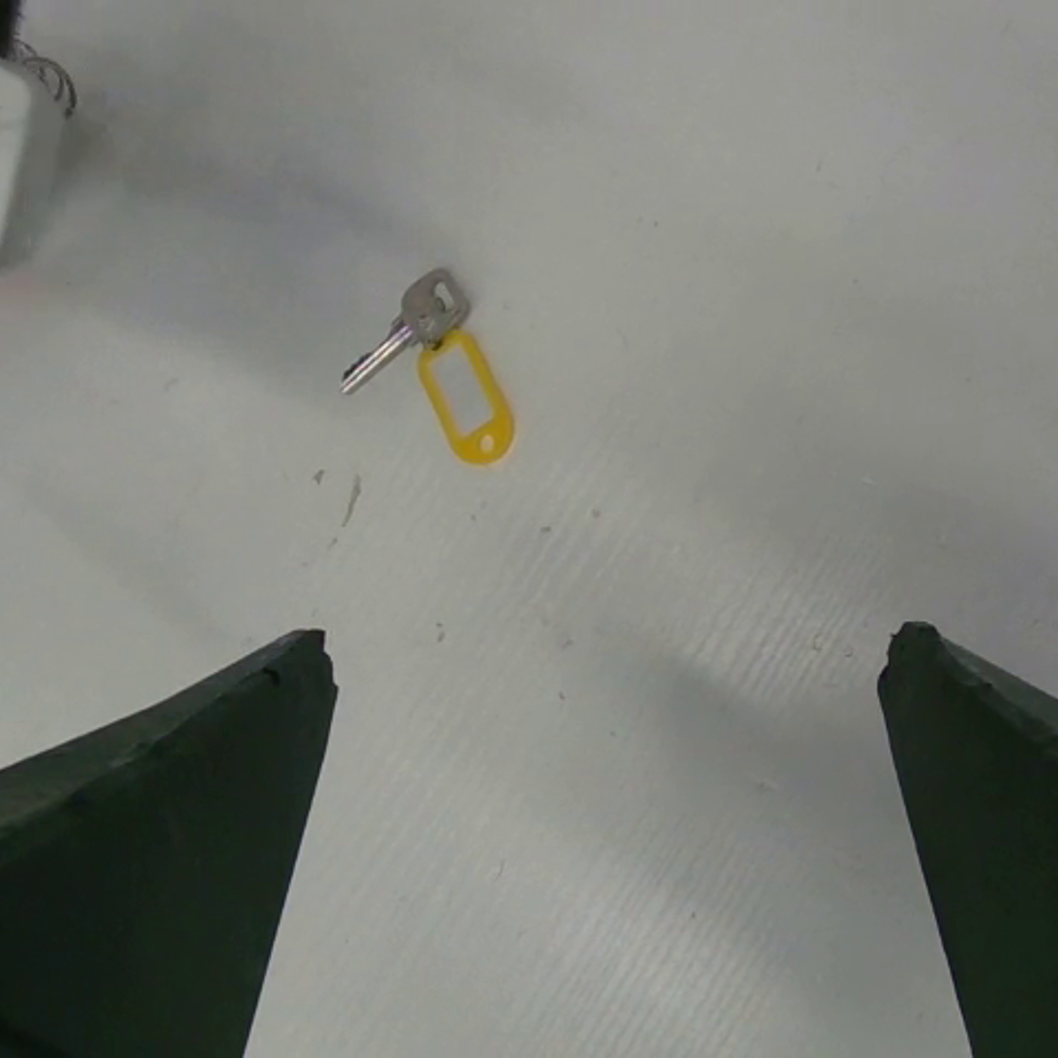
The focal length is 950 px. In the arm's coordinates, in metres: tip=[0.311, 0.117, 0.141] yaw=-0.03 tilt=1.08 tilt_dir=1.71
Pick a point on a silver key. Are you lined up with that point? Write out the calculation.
Silver key: pixel (435, 307)
Spot straight below the gripper: (753, 674)
Gap right in the picture ≈ -0.102 m
Gap up in the picture ≈ 0.123 m
Picture right, in the arm's axes = (cos(yaw), sin(yaw)) = (cos(-0.03), sin(-0.03)) = (1.000, -0.030)
Picture up, in the arm's axes = (-sin(yaw), cos(yaw)) = (0.030, 1.000)
Move = gap right * picture right + gap up * picture up = -0.102 * (1.000, -0.030) + 0.123 * (0.030, 1.000) = (-0.098, 0.126) m
New position = tip + move = (0.311, 0.117) + (-0.098, 0.126) = (0.213, 0.243) m
Distance to move = sqrt((-0.098)^2 + 0.126^2) = 0.160 m
Lined up (within 0.02 m)? 0.160 >= 0.02, so no
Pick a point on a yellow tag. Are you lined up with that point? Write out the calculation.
Yellow tag: pixel (479, 446)
Spot straight below the gripper: (753, 674)
Gap right in the picture ≈ -0.086 m
Gap up in the picture ≈ 0.074 m
Picture right, in the arm's axes = (cos(yaw), sin(yaw)) = (cos(-0.03), sin(-0.03)) = (1.000, -0.030)
Picture up, in the arm's axes = (-sin(yaw), cos(yaw)) = (0.030, 1.000)
Move = gap right * picture right + gap up * picture up = -0.086 * (1.000, -0.030) + 0.074 * (0.030, 1.000) = (-0.084, 0.077) m
New position = tip + move = (0.311, 0.117) + (-0.084, 0.077) = (0.227, 0.194) m
Distance to move = sqrt((-0.084)^2 + 0.077^2) = 0.114 m
Lined up (within 0.02 m)? 0.114 >= 0.02, so no
